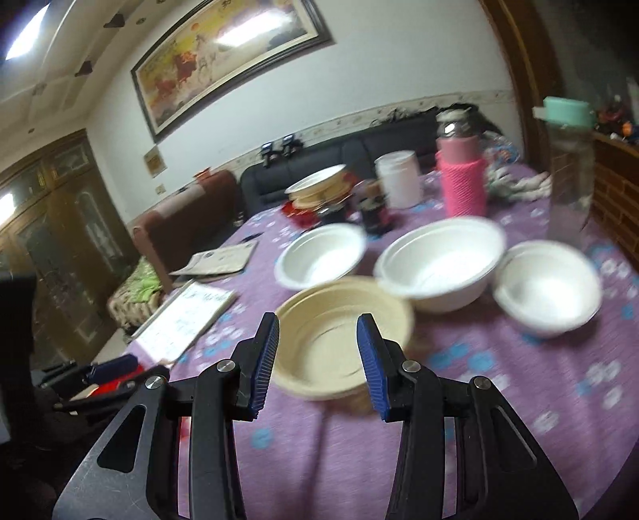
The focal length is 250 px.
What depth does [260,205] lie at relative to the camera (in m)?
1.663

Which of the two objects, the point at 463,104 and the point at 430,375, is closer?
the point at 430,375

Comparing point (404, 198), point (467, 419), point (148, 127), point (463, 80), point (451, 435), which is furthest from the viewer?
point (148, 127)

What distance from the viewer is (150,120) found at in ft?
5.682

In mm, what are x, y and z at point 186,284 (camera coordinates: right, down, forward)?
(-287, 50, 491)

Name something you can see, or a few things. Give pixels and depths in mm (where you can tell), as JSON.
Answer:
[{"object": "teal lid", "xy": [568, 113]}, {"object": "beige bowl", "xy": [347, 303], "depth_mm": 278}]

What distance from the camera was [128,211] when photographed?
253.8cm

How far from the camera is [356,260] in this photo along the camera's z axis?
30.4 centimetres

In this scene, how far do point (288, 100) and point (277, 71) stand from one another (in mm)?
250

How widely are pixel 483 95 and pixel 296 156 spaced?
1388mm

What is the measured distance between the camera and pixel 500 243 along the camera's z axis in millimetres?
195

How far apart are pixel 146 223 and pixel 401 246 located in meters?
1.387

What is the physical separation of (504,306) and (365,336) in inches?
6.27

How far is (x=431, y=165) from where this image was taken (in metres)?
1.230

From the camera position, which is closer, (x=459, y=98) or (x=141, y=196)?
(x=459, y=98)

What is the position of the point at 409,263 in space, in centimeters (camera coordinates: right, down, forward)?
(11.9, 0.3, 30.0)

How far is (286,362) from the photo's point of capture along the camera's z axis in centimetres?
23.8

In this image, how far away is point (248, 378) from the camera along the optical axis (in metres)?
0.074
